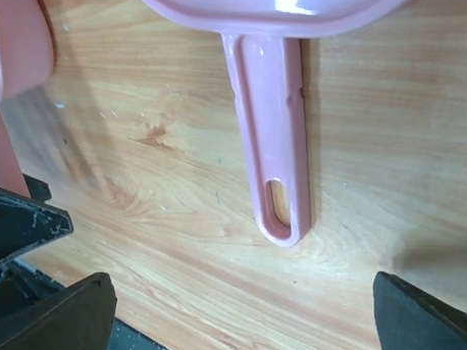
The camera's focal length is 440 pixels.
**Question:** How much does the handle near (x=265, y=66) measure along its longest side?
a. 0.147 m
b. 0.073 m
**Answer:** b

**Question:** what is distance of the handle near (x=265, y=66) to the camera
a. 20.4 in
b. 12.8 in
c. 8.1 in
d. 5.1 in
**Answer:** d

